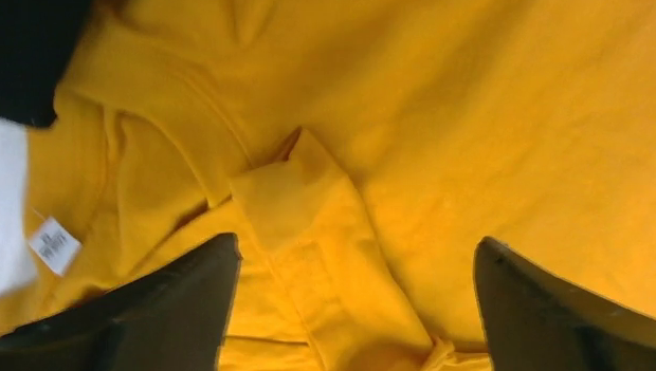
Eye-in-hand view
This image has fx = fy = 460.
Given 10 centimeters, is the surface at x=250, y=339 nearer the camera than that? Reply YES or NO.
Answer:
NO
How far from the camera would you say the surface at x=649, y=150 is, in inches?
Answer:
Roughly 8.7 inches.
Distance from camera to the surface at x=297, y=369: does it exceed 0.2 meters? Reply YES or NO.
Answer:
YES
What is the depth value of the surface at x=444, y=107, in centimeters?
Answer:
It's about 19.2 centimeters away.
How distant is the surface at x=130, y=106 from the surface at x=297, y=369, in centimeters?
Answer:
Approximately 16.6 centimeters.
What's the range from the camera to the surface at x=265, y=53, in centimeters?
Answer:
I'd say 17.0 centimeters.
